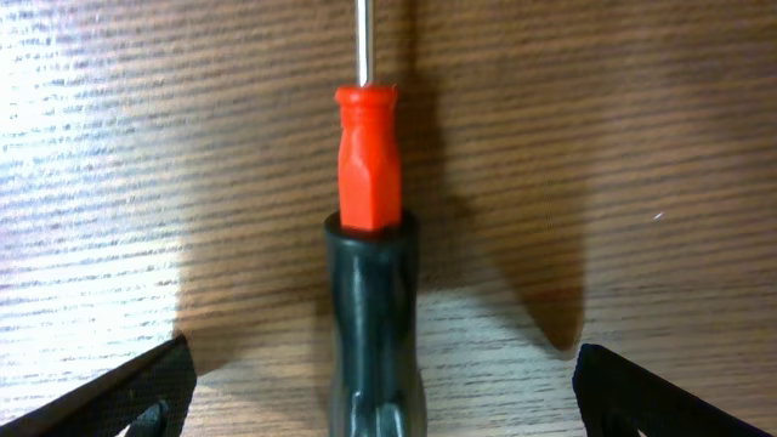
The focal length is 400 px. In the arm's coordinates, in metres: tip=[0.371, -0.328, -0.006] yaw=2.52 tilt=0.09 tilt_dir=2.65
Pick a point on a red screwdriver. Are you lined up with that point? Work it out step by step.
Red screwdriver: pixel (376, 399)
Spot straight below the gripper: (384, 361)
Offset right in the picture ≈ -0.003 m
Offset up in the picture ≈ 0.003 m
Picture right, in the arm's axes = (cos(yaw), sin(yaw)) = (cos(2.52), sin(2.52)) = (-0.813, 0.582)
Picture up, in the arm's axes = (-sin(yaw), cos(yaw)) = (-0.582, -0.813)
Move = offset right × picture right + offset up × picture up = -0.003 × (-0.813, 0.582) + 0.003 × (-0.582, -0.813) = (0.001, -0.004) m
Goal = tip + move = (0.371, -0.328) + (0.001, -0.004) = (0.372, -0.332) m
Distance to move = √(0.001² + (-0.004)²) = 0.004 m
Lined up (within 0.02 m)? 0.004 < 0.02, so yes
